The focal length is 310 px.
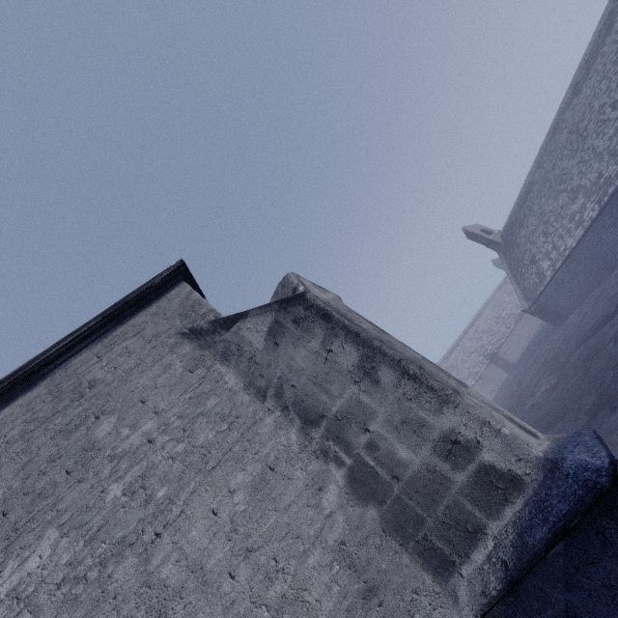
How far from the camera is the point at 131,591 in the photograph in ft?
8.95

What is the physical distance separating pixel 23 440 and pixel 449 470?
4720 mm

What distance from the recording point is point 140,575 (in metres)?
2.79

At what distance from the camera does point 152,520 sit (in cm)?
303

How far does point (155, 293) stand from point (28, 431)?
7.50 feet

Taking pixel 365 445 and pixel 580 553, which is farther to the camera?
pixel 365 445

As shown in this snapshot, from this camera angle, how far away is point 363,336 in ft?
9.52

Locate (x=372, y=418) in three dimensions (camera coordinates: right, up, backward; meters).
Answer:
(0.58, -1.01, -2.86)

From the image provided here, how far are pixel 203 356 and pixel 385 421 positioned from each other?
8.21 ft

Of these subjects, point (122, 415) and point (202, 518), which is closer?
point (202, 518)

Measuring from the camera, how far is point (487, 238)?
1367 inches

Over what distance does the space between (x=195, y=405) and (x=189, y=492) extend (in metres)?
0.93

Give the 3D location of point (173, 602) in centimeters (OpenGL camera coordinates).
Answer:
(-116, -251, -265)

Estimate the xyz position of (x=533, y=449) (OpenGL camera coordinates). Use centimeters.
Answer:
(158, -99, -218)

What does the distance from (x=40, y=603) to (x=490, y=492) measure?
3984 mm

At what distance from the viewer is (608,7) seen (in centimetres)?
1953

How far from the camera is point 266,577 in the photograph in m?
2.67

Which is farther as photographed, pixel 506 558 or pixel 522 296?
pixel 522 296

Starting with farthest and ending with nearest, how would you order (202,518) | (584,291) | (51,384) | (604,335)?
(584,291) → (604,335) → (51,384) → (202,518)

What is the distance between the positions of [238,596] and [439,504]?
1.86 meters

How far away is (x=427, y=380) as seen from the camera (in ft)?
8.47

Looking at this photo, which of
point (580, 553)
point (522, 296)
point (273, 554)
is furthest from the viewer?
point (522, 296)

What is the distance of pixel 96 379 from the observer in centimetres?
410
